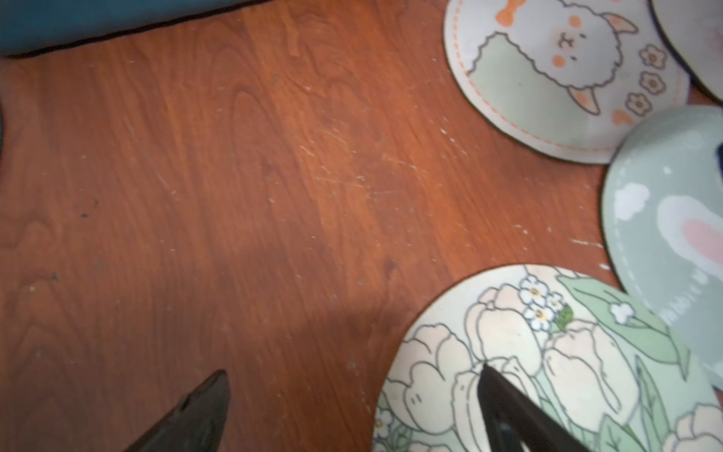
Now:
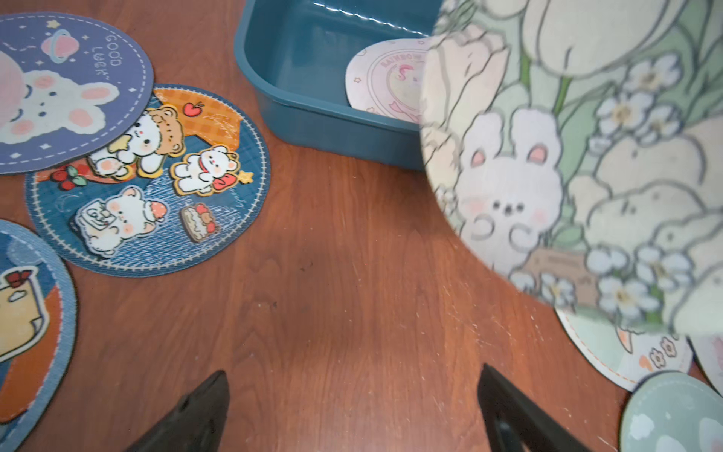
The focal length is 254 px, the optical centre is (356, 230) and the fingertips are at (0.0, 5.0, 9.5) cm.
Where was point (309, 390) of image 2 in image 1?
[135, 362]
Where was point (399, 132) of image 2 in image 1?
out of view
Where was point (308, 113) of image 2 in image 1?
out of view
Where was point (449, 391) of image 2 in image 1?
[340, 276]
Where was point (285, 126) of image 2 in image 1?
out of view
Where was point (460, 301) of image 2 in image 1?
[331, 155]
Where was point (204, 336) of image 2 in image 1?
out of view
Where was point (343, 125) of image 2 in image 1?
out of view
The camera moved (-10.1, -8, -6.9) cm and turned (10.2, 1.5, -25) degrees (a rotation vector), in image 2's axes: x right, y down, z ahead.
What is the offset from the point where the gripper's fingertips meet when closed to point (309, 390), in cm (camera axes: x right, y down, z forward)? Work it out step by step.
In image 1: (135, 362)
Lens distortion: small
Corrected for the turn = (135, 362) rotated by (-10.2, -1.5, 25) degrees = (55, 303)
Shift in x = 55 − 309 = -254 px
Pixels from centre = 55 − 356 = -301 px
Depth = (focal length × move right − pixels from centre × move ahead) ÷ shift = (254 × (-10.1) − (-301) × (-6.9)) ÷ (-254) = (-2565.4 − 2076.9) ÷ (-254) = -4642.3 ÷ (-254) = 18.3 cm
Right of the camera ≈ -3.4 cm
Down from the camera ≈ 10.7 cm
Offset = (right, down, depth) − fingertips = (-3.4, 10.7, 18.3) − (0.0, 5.0, 9.5) = (-3.4, 5.7, 8.8) cm
If I closed now, would that point be between the fingertips? no
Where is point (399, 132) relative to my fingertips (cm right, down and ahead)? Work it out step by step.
In image 1: out of view, so can't triangulate
Depth by eye ≈ 21.2 cm
Right of the camera ≈ 3.6 cm
Down from the camera ≈ -7.7 cm
Offset = (right, down, depth) − fingertips = (3.6, -7.7, 21.2) − (0.0, 5.0, 9.5) = (3.6, -12.7, 11.7) cm
If I closed now, would that point be between the fingertips? no
